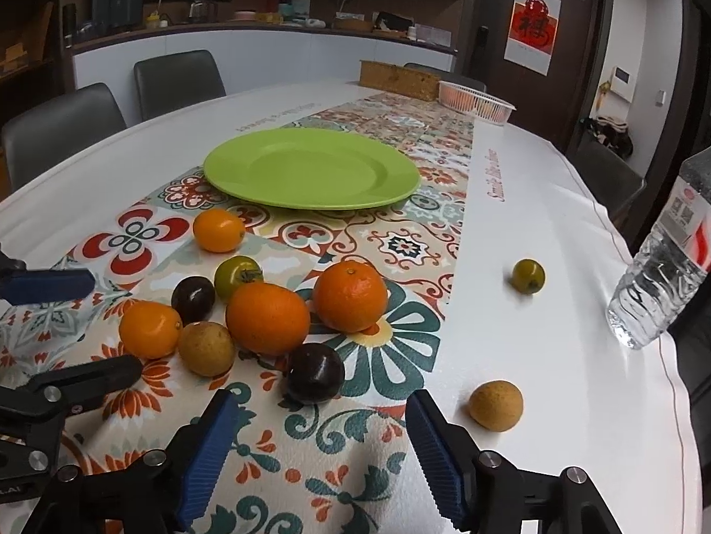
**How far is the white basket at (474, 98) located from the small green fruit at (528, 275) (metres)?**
About 0.835 metres.

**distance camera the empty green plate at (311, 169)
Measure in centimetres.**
The depth is 31.6 centimetres.

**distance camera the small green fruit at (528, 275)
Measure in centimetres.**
Roughly 20.5 centimetres.

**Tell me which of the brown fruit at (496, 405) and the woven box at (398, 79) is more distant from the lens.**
The woven box is deeper.

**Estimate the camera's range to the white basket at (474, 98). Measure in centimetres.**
About 72.4 centimetres.

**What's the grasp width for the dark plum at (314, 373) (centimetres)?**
It's about 2.7 centimetres across.

